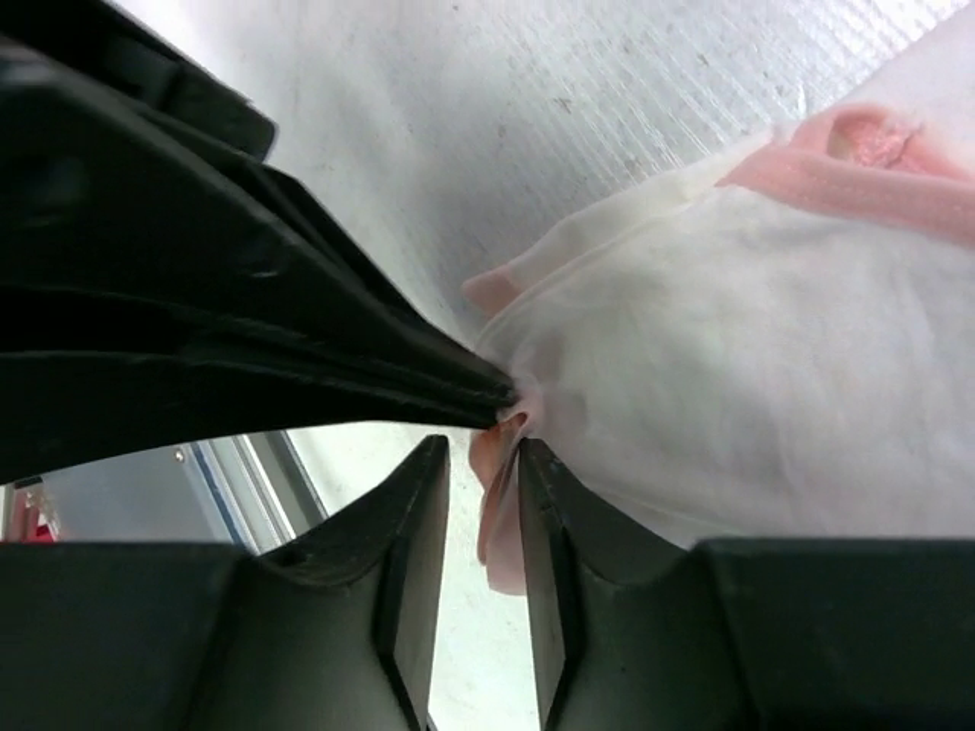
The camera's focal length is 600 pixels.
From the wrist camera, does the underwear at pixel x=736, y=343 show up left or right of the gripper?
The underwear at pixel x=736, y=343 is positioned to the gripper's right.
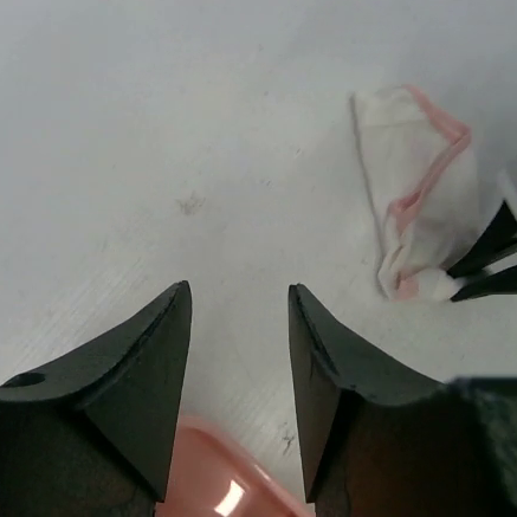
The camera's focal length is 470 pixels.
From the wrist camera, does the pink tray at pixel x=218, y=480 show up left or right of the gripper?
The pink tray at pixel x=218, y=480 is positioned to the gripper's left.
